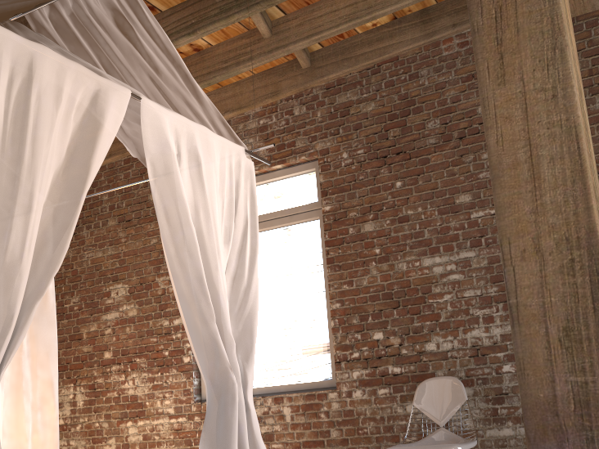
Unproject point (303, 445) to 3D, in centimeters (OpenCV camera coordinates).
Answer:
(3, 163, 525)

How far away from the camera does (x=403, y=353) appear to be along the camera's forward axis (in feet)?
16.4

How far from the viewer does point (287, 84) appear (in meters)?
5.86

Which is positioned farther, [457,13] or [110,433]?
[110,433]

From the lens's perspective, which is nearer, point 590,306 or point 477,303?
point 590,306

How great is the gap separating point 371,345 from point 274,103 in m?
2.16

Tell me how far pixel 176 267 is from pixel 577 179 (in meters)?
1.76

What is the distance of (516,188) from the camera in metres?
2.19

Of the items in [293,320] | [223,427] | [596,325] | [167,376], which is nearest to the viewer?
[596,325]

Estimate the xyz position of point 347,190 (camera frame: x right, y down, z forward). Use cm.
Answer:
(36, -25, 547)

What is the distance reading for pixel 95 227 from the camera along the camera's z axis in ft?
22.0

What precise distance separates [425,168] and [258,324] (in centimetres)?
180

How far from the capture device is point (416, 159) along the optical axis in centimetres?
525

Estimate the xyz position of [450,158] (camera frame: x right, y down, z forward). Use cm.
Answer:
(107, -47, 512)

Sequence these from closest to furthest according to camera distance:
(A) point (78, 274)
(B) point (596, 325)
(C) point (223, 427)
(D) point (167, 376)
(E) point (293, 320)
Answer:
(B) point (596, 325), (C) point (223, 427), (E) point (293, 320), (D) point (167, 376), (A) point (78, 274)

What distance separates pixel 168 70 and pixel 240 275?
104cm

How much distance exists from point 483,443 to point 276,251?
7.15 ft

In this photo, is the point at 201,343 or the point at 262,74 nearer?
the point at 201,343

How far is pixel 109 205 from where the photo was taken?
21.9 ft

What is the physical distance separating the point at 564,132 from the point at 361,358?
3276 mm

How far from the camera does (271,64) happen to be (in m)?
5.92

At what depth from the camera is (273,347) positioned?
222 inches

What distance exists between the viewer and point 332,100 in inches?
224
